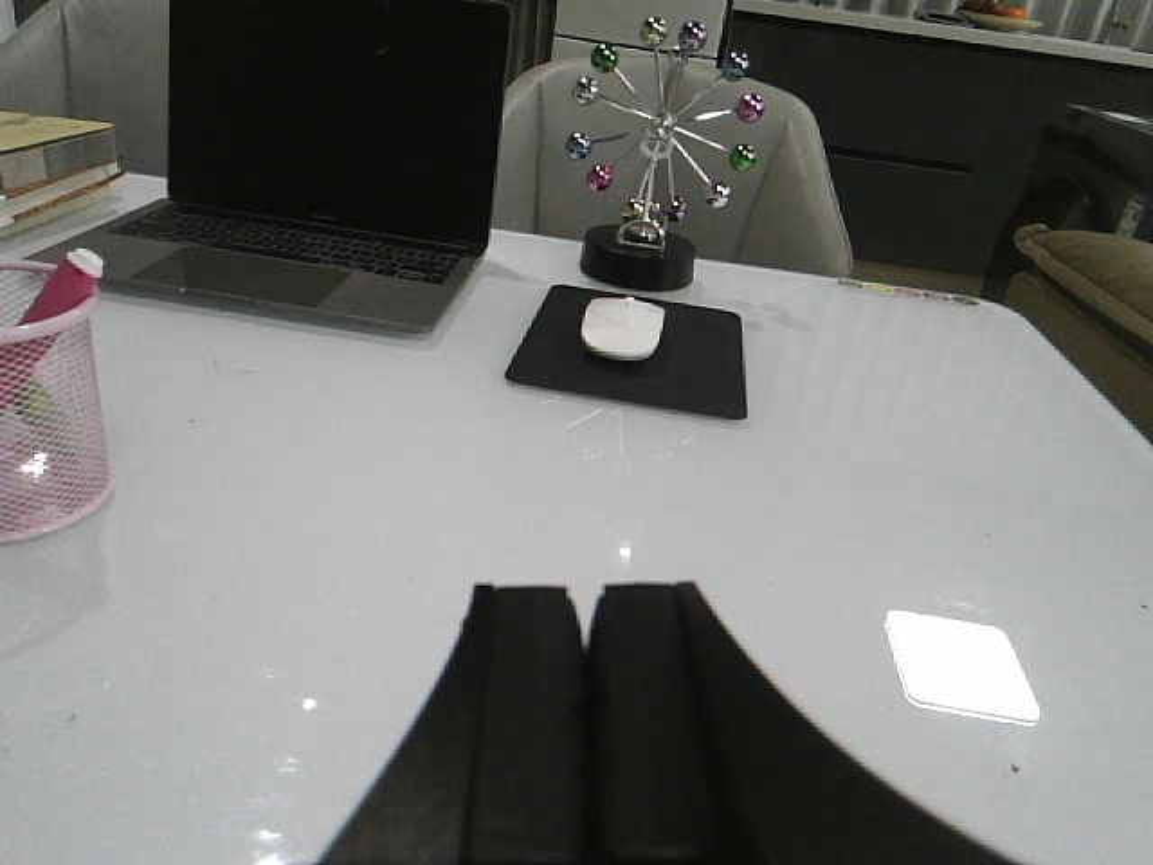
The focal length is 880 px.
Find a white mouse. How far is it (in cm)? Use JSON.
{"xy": [622, 328], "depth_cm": 63.8}
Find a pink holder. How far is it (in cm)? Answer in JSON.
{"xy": [54, 451], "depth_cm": 38.6}
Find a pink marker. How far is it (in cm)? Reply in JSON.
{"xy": [74, 280], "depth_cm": 37.6}
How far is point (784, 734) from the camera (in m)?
0.081
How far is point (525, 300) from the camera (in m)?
0.733
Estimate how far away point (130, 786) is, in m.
0.291
